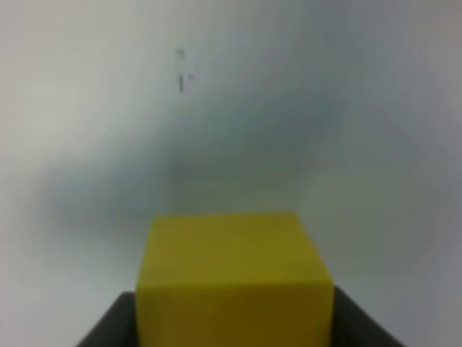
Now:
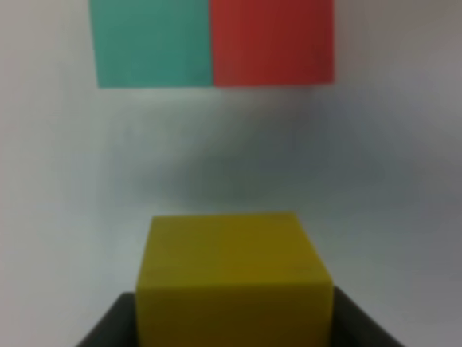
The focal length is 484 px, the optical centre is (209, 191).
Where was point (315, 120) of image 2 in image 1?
out of view
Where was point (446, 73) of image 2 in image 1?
out of view
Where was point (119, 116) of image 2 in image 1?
out of view
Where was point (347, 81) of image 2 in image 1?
out of view
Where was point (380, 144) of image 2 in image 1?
out of view
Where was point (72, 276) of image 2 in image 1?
out of view
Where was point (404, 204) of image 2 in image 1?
out of view
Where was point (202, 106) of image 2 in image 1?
out of view
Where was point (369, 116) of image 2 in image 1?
out of view
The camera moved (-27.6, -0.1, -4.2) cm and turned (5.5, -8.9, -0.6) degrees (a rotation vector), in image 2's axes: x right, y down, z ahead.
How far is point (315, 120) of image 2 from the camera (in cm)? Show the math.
In image 1: out of view, so can't triangulate
Estimated depth: about 20.6 cm
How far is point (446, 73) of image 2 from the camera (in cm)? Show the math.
In image 1: out of view, so can't triangulate
Estimated depth: about 19.9 cm
